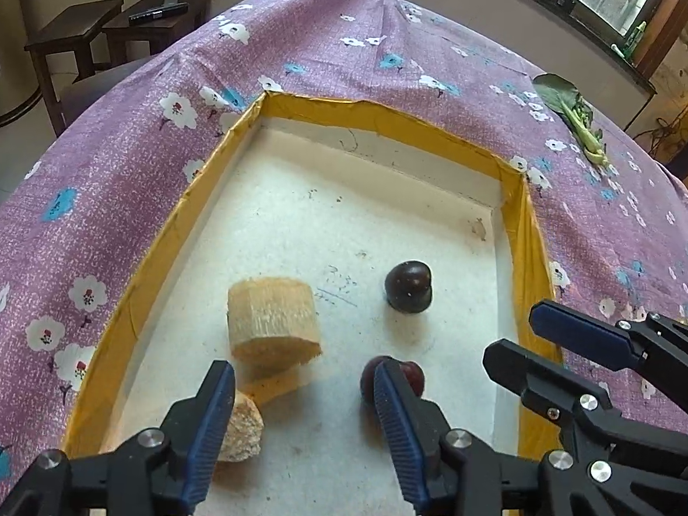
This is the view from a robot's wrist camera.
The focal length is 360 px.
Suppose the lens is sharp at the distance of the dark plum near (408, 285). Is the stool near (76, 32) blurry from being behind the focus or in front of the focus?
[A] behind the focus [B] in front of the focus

[A] behind the focus

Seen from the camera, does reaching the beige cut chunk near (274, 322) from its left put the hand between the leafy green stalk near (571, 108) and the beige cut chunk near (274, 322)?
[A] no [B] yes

[A] no

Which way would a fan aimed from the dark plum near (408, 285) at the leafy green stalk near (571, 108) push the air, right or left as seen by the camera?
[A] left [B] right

[B] right

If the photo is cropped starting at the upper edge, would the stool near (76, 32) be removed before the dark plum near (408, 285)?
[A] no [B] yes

[B] yes

